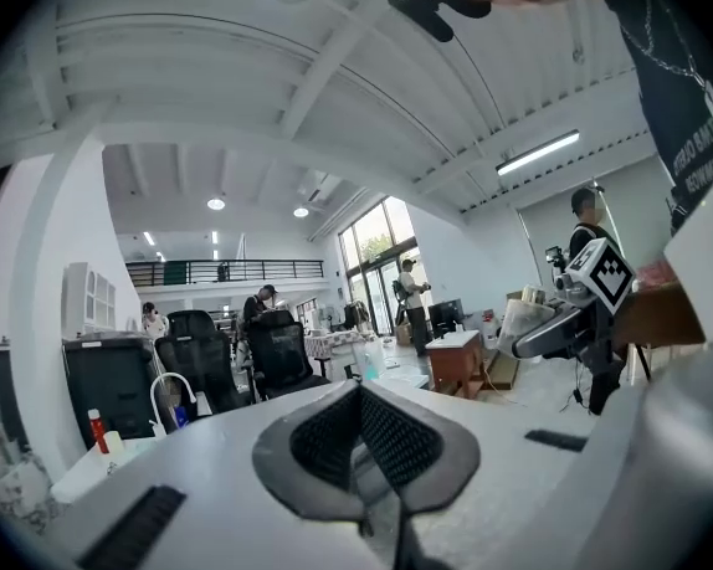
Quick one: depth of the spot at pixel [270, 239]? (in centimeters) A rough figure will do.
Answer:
690 centimetres
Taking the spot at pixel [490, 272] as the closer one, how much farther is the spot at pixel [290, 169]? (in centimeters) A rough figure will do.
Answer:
152 centimetres
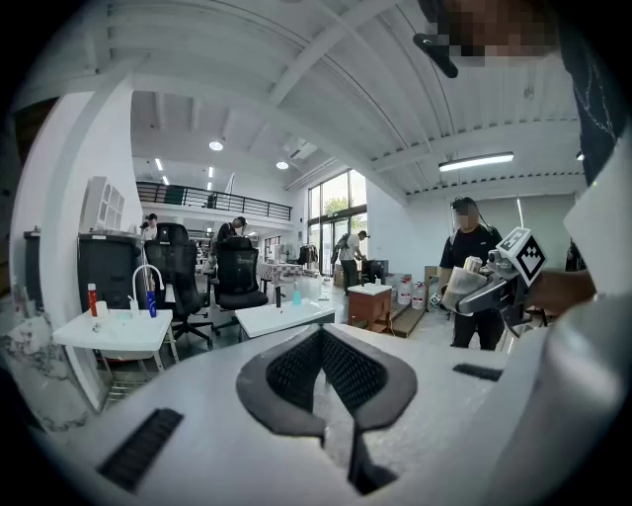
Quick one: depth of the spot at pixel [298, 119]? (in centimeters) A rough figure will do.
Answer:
133 centimetres
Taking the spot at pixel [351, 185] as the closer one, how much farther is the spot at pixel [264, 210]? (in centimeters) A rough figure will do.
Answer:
141 centimetres
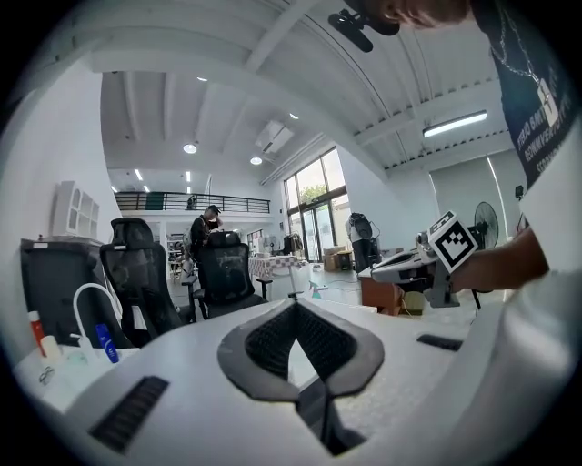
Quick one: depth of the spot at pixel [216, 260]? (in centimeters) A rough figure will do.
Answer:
129 centimetres
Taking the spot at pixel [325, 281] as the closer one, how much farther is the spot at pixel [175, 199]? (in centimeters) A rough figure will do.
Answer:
168 centimetres
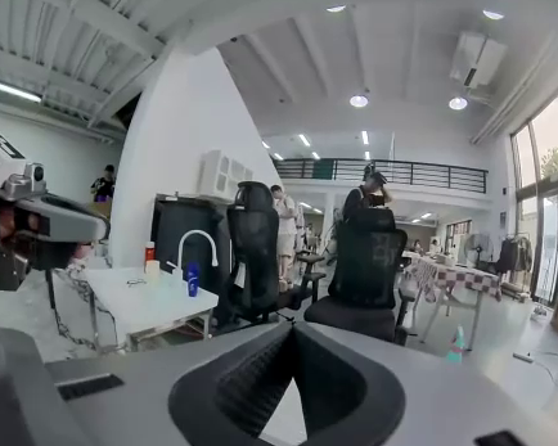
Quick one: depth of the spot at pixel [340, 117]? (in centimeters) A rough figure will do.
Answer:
615 centimetres
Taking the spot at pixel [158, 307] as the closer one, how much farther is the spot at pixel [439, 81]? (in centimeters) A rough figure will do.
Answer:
283 centimetres
